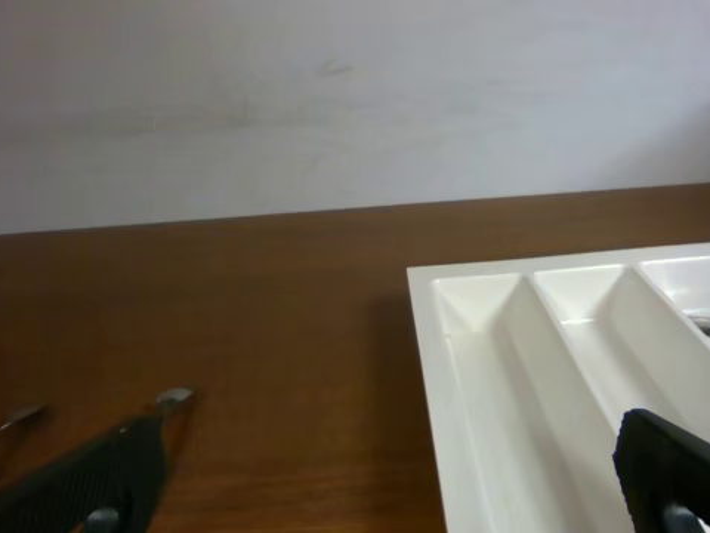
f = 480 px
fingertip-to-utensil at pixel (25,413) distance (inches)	14.1
